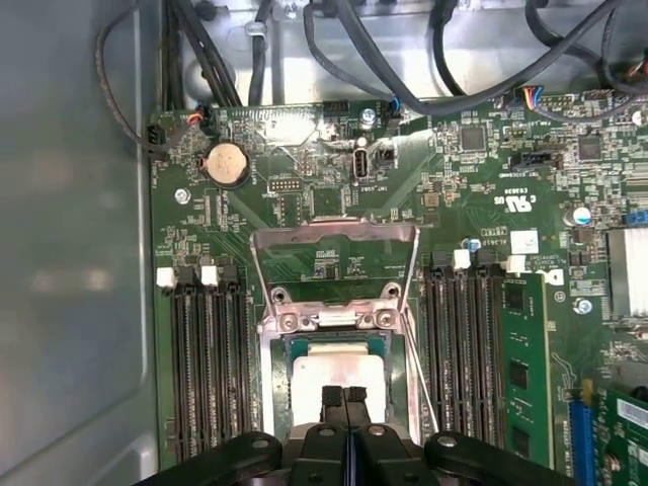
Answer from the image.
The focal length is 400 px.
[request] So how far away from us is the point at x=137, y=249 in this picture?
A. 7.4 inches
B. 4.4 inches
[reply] A
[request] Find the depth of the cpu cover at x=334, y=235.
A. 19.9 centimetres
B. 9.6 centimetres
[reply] A
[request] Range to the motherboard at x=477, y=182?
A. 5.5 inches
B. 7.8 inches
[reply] B
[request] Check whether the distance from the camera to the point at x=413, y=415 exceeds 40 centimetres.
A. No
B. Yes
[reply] A
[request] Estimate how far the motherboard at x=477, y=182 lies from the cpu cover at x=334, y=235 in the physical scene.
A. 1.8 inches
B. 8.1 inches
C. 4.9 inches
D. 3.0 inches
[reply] D
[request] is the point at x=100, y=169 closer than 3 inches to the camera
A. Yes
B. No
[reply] B
